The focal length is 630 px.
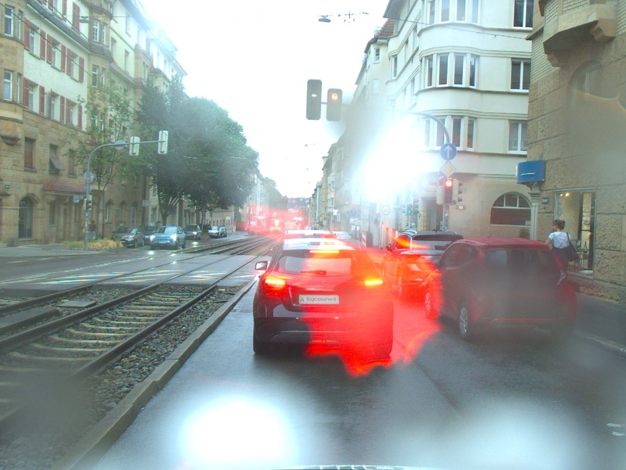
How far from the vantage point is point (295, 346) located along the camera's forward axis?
7.63m

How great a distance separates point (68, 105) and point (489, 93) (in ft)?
91.1

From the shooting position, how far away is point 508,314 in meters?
8.97

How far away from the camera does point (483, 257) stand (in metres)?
9.24

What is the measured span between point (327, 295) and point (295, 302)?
0.40 m

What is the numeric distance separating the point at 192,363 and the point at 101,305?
206 inches

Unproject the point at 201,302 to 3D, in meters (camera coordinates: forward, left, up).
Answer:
(13.83, 2.43, -1.41)

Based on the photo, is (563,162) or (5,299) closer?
(5,299)

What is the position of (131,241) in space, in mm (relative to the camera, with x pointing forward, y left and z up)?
(43899, 12546, -435)

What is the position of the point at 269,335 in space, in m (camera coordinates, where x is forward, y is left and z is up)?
(7.48, 0.52, -1.13)

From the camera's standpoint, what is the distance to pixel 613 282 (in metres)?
13.9

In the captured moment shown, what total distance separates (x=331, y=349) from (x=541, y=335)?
3.63m

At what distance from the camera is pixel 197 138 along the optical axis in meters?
57.0

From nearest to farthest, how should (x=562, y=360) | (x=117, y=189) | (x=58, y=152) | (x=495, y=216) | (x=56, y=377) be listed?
(x=56, y=377), (x=562, y=360), (x=495, y=216), (x=58, y=152), (x=117, y=189)

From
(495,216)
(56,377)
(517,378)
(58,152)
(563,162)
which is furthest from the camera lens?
(58,152)

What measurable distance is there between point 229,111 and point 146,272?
60690 millimetres

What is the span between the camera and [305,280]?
298 inches

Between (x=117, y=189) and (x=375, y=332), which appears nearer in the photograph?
(x=375, y=332)

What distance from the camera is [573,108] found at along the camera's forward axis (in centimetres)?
1658

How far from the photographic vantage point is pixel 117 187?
55.1 meters

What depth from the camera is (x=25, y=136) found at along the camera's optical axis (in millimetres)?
36598

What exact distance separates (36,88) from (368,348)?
120 feet

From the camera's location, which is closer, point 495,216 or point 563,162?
point 563,162
